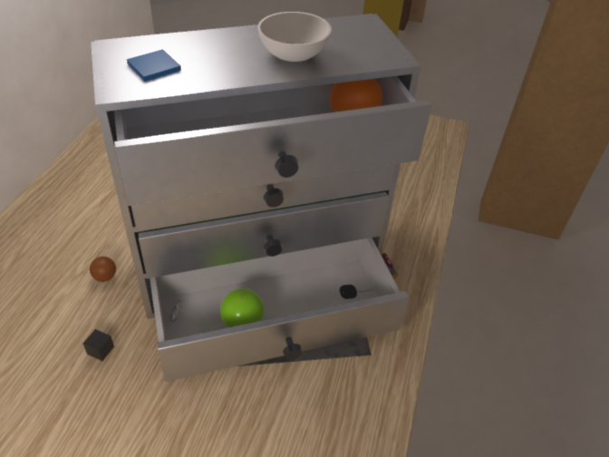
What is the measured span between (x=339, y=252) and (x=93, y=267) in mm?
408

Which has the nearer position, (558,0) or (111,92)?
(111,92)

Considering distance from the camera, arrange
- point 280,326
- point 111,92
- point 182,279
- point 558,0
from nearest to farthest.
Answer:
1. point 111,92
2. point 280,326
3. point 182,279
4. point 558,0

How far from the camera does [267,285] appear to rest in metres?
0.959

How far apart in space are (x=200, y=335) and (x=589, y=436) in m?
1.313

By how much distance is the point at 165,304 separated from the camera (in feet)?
3.018

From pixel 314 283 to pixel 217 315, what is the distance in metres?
0.170

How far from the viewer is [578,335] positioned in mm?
1853

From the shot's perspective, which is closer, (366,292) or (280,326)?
(280,326)

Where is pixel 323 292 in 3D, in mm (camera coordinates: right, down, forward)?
(32, 106, 953)

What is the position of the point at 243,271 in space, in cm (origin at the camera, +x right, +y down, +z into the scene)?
(-10.1, 7.1, 94.2)

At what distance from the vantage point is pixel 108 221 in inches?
41.92

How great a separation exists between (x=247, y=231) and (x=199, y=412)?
263 mm

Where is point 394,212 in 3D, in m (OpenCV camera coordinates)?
(0.175, -0.031, 1.120)

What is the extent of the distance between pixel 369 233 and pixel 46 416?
1.763ft

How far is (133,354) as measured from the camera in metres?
0.865

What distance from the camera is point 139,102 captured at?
64.7cm

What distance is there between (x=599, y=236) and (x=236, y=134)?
6.400 feet

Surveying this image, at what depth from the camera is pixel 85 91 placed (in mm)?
1236

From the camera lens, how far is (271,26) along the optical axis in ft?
2.416

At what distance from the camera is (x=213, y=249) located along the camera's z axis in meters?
0.830

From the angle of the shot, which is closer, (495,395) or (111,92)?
(111,92)

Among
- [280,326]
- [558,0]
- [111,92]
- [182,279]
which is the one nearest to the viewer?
[111,92]
